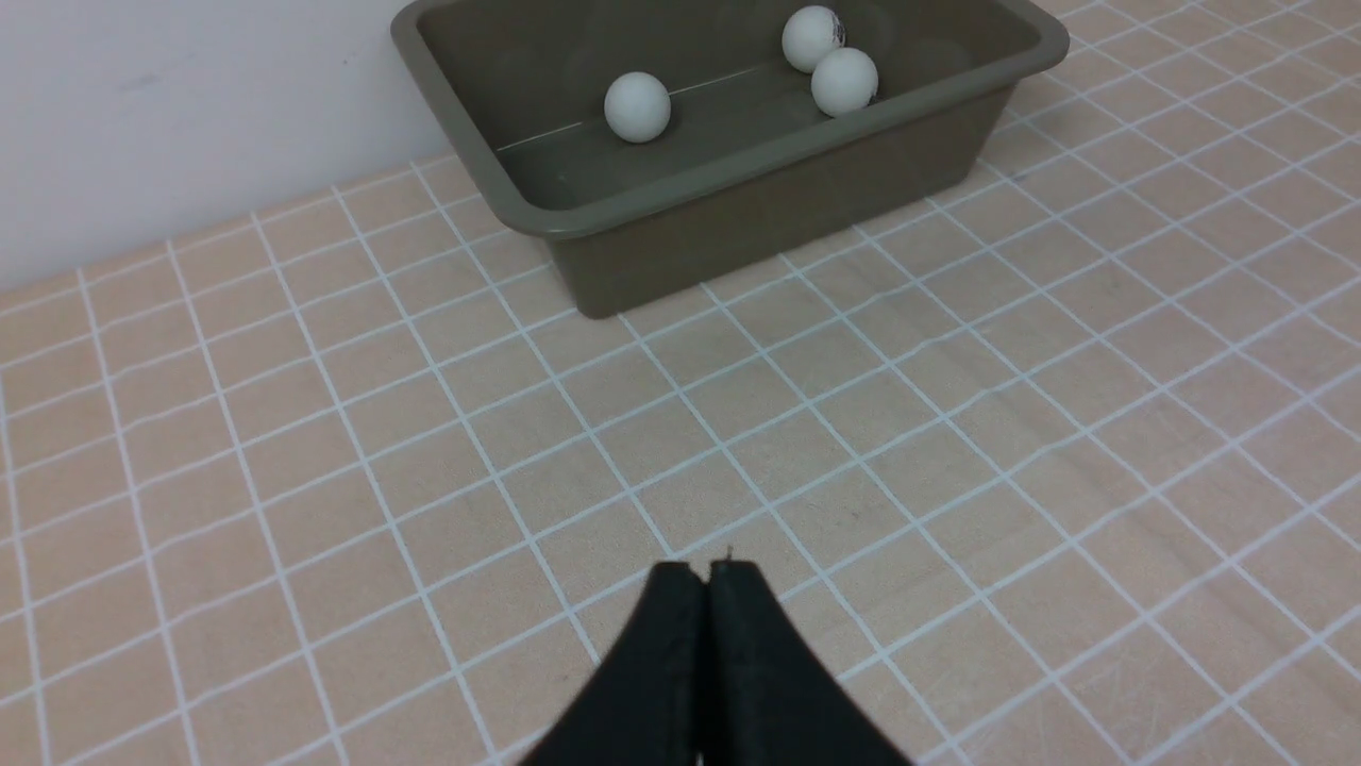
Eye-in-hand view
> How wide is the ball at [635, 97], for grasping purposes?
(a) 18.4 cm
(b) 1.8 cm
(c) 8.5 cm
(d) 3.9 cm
d
